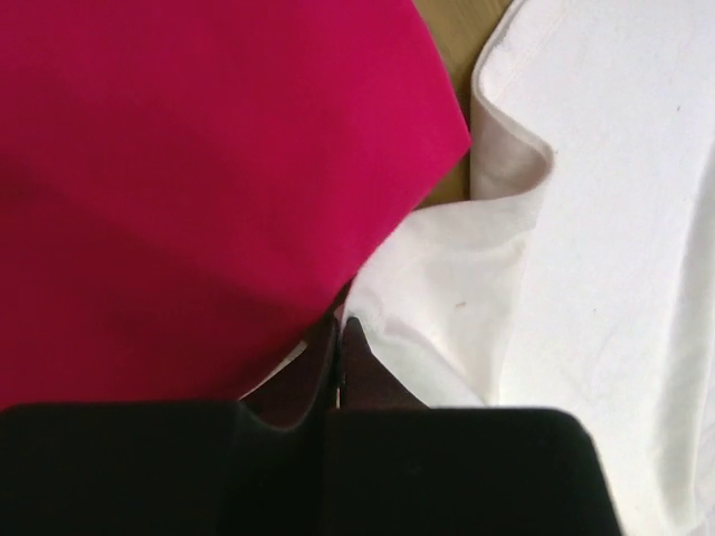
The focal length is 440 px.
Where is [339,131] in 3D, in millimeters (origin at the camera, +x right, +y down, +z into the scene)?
(-7, -46, 141)

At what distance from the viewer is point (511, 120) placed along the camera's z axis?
175 mm

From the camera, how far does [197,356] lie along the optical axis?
147 mm

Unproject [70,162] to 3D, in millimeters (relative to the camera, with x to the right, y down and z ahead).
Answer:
(-78, -30, 116)

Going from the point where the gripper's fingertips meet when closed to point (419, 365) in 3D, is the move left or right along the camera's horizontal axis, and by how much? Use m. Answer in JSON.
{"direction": "right", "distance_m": 0.032}

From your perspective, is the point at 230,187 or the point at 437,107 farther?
the point at 437,107

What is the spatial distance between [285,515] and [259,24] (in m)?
0.121

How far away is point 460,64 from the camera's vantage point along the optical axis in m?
0.169

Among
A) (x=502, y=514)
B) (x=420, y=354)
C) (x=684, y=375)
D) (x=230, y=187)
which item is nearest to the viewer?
(x=502, y=514)

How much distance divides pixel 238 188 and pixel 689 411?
406mm

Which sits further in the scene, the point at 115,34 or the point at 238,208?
the point at 238,208

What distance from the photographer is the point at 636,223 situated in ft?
0.834

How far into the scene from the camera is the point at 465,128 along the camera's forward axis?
16.2 centimetres

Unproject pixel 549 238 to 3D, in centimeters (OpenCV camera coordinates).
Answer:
(9.4, -1.7, 21.7)

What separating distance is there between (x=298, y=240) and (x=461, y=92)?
0.295 ft

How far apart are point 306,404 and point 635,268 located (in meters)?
0.259

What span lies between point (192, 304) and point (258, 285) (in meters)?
0.022

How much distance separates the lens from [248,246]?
14.0cm

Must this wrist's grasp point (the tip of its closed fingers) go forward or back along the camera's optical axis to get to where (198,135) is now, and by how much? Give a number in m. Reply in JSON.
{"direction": "back", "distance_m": 0.025}

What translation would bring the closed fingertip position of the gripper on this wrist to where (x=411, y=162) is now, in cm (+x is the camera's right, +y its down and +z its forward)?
(2.5, -5.8, 0.6)

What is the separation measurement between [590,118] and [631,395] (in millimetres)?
197

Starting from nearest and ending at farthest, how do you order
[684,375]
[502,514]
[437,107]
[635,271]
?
[502,514] < [437,107] < [635,271] < [684,375]

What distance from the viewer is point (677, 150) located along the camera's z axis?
0.258 meters

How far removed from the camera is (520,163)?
0.175 meters

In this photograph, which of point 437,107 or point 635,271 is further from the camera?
point 635,271

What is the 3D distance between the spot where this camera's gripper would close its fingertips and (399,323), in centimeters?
3.8

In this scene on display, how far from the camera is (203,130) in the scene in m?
0.124
